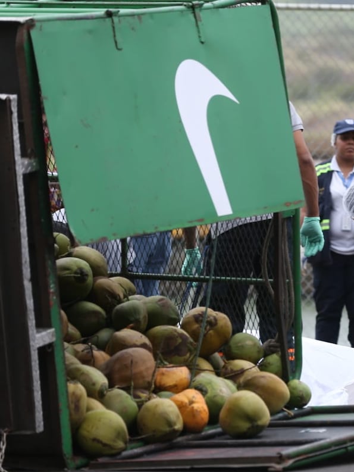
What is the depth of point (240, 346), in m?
11.750
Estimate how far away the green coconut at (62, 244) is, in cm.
1172.7
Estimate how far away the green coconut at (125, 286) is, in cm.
1184.4
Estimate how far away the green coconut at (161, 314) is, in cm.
1156.2
